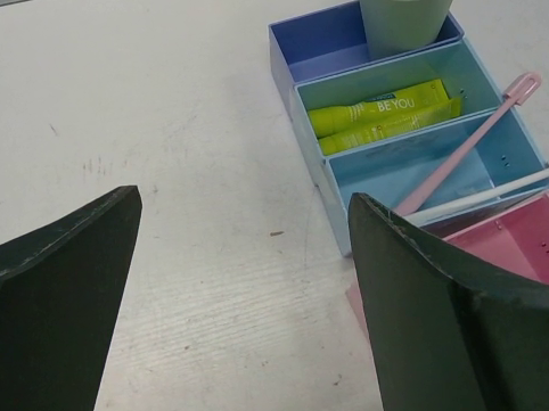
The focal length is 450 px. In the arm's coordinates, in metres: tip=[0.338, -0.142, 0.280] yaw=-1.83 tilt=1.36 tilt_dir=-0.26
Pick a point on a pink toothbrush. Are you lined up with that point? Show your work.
Pink toothbrush: at (526, 83)
Where the gripper would land, going straight down: (260, 309)
Gap right in the image ≈ 0.219 m
Gap up in the image ≈ 0.162 m
Image right, in the arm's axes = (cos(yaw), sin(yaw)) = (cos(-1.83), sin(-1.83)) = (-0.256, -0.967)
Image up, in the arm's axes = (-sin(yaw), cos(yaw)) = (0.967, -0.256)
Move = gap right × image right + gap up × image up = 0.219 × (-0.256, -0.967) + 0.162 × (0.967, -0.256) = (0.101, -0.253) m
Target = tip + move = (0.338, -0.142) + (0.101, -0.253) = (0.439, -0.395) m
Length of the move = √(0.101² + (-0.253)²) = 0.272 m
Lined up (within 0.02 m)? 0.272 ≥ 0.02, so no
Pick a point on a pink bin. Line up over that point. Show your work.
Pink bin: at (531, 240)
Where the gripper would land, going straight down: (260, 309)
Gap right in the image ≈ 0.231 m
Gap up in the image ≈ 0.053 m
Image right, in the arm's axes = (cos(yaw), sin(yaw)) = (cos(-1.83), sin(-1.83)) = (-0.256, -0.967)
Image up, in the arm's axes = (-sin(yaw), cos(yaw)) = (0.967, -0.256)
Move = gap right × image right + gap up × image up = 0.231 × (-0.256, -0.967) + 0.053 × (0.967, -0.256) = (-0.008, -0.237) m
Target = tip + move = (0.338, -0.142) + (-0.008, -0.237) = (0.330, -0.379) m
Length of the move = √((-0.008)² + (-0.237)²) = 0.237 m
Lined up to begin with (within 0.02 m)? 0.237 ≥ 0.02, so no
